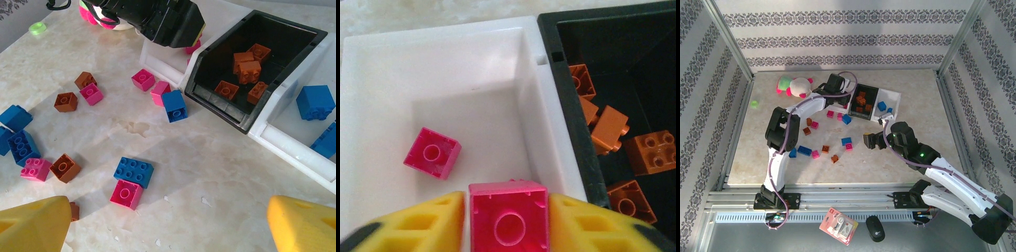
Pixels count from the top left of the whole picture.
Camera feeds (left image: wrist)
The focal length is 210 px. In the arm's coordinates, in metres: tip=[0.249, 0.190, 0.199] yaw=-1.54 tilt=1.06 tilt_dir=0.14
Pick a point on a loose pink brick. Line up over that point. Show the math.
Loose pink brick: at (126, 194)
Going straight down, the gripper lands at: (197, 244)
Gap right in the picture ≈ -0.089 m
Gap up in the picture ≈ 0.060 m
Picture right, in the arm's axes = (cos(yaw), sin(yaw)) = (cos(-1.54), sin(-1.54)) = (0.031, -1.000)
Picture up, in the arm's axes = (-sin(yaw), cos(yaw)) = (1.000, 0.031)
Move = gap right * picture right + gap up * picture up = -0.089 * (0.031, -1.000) + 0.060 * (1.000, 0.031) = (0.057, 0.091) m
Target = tip + move = (0.249, 0.190) + (0.057, 0.091) = (0.306, 0.281) m
Distance to move = sqrt(0.057^2 + 0.091^2) = 0.107 m
Lined up before the move (within 0.02 m)? 0.107 >= 0.02, so no
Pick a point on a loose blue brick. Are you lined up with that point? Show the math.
Loose blue brick: at (135, 171)
Going straight down, the gripper lands at: (197, 244)
Gap right in the picture ≈ -0.079 m
Gap up in the picture ≈ 0.090 m
Picture right, in the arm's axes = (cos(yaw), sin(yaw)) = (cos(-1.54), sin(-1.54)) = (0.031, -1.000)
Picture up, in the arm's axes = (-sin(yaw), cos(yaw)) = (1.000, 0.031)
Move = gap right * picture right + gap up * picture up = -0.079 * (0.031, -1.000) + 0.090 * (1.000, 0.031) = (0.088, 0.082) m
Target = tip + move = (0.249, 0.190) + (0.088, 0.082) = (0.337, 0.272) m
Distance to move = sqrt(0.088^2 + 0.082^2) = 0.120 m
Lined up (within 0.02 m)? 0.120 >= 0.02, so no
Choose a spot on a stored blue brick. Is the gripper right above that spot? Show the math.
Stored blue brick: at (315, 102)
Going straight down, the gripper lands at: (197, 244)
Gap right in the picture ≈ 0.178 m
Gap up in the picture ≈ 0.165 m
Picture right, in the arm's axes = (cos(yaw), sin(yaw)) = (cos(-1.54), sin(-1.54)) = (0.031, -1.000)
Picture up, in the arm's axes = (-sin(yaw), cos(yaw)) = (1.000, 0.031)
Move = gap right * picture right + gap up * picture up = 0.178 * (0.031, -1.000) + 0.165 * (1.000, 0.031) = (0.171, -0.173) m
Target = tip + move = (0.249, 0.190) + (0.171, -0.173) = (0.420, 0.017) m
Distance to move = sqrt(0.171^2 + (-0.173)^2) = 0.243 m
Lined up (within 0.02 m)? 0.243 >= 0.02, so no
